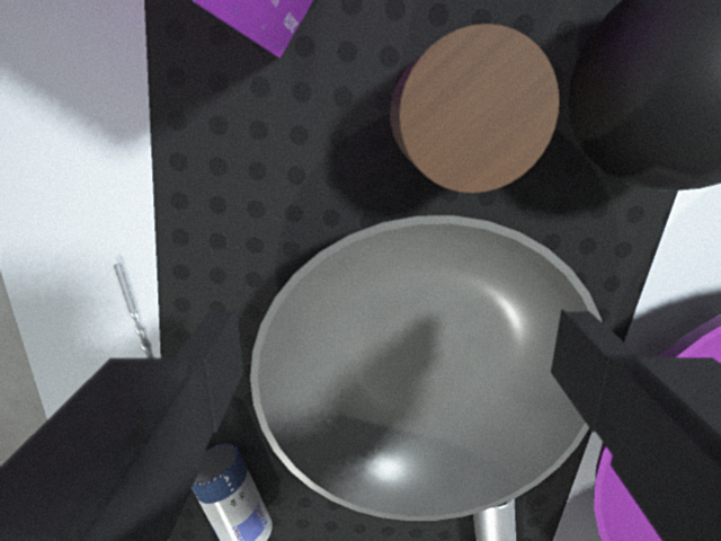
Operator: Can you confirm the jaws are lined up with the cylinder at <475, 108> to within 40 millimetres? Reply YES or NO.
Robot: NO
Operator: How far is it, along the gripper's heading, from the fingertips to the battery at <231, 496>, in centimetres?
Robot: 4.0
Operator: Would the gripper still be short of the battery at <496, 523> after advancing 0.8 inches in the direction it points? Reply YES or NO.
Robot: YES
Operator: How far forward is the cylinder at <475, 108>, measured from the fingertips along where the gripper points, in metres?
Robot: 0.021
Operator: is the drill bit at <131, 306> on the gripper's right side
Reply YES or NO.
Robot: NO
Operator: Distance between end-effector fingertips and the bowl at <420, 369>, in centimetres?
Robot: 8.0
